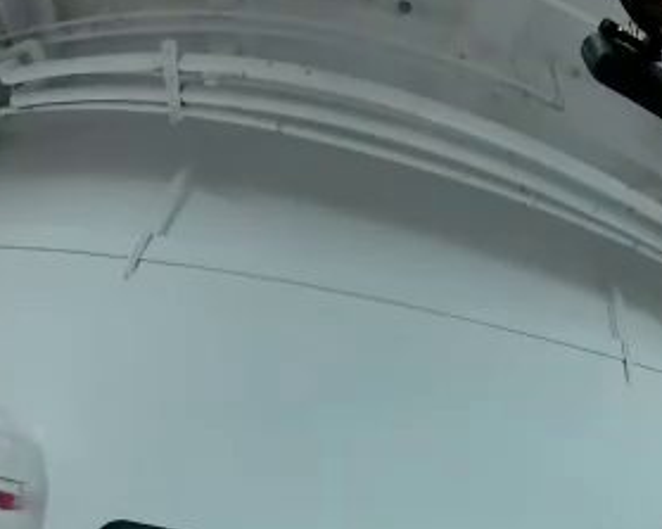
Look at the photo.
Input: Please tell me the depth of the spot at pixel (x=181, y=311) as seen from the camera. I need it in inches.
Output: 67.8 in.
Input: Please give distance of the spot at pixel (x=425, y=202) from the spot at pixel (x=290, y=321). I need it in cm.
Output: 122.0 cm.
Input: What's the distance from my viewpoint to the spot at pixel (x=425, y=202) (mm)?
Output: 2375 mm.
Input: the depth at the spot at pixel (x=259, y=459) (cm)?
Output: 129.2 cm.
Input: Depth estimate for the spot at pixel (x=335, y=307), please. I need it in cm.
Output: 176.8 cm.
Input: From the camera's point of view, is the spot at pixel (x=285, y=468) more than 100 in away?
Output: No.
